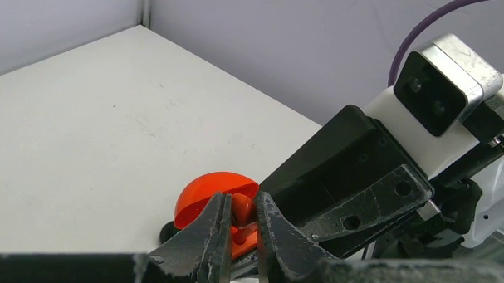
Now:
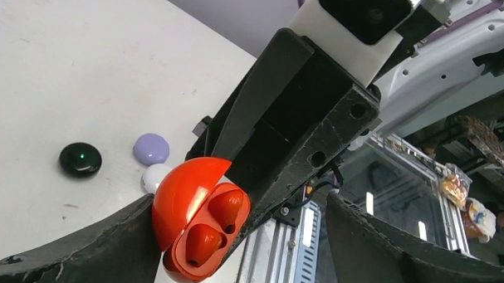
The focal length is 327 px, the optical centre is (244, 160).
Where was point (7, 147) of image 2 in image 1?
[122, 220]
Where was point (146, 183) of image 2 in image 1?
hidden
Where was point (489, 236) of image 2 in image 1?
out of view
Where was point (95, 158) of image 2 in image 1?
hidden
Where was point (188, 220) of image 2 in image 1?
moved
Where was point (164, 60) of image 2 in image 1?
[264, 149]
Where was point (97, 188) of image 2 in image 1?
hidden
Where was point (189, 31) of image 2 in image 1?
[289, 123]
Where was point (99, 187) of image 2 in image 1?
hidden
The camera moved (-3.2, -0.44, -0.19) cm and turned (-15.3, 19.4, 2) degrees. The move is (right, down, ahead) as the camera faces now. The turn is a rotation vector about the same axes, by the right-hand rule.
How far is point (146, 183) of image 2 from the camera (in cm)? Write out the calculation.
In image 1: hidden, so can't triangulate
Estimated depth ~ 43.6 cm
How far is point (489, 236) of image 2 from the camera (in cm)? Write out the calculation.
In image 1: out of view, so can't triangulate
Estimated depth ~ 222.8 cm
